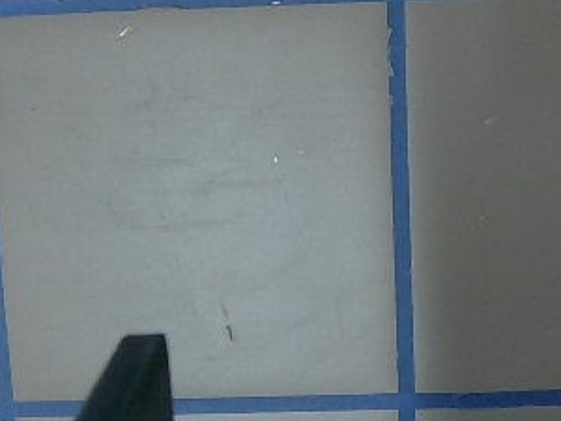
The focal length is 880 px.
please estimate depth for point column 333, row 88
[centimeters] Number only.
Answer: 48.8
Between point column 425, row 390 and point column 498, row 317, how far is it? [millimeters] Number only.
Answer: 61
